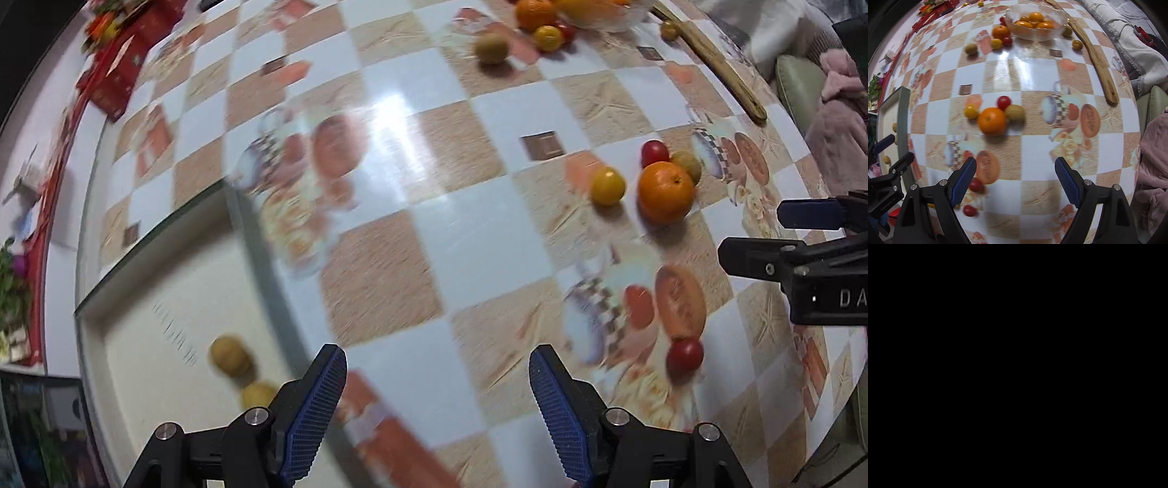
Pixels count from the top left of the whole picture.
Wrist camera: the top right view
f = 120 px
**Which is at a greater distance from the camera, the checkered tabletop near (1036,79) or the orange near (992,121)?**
the checkered tabletop

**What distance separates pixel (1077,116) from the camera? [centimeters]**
approximately 15.8 centimeters

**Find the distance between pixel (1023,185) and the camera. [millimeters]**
approximately 156 millimeters

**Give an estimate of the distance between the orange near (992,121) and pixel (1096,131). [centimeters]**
approximately 16.0 centimeters

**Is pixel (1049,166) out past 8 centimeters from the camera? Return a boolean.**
true

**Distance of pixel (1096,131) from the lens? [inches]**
approximately 6.0 inches

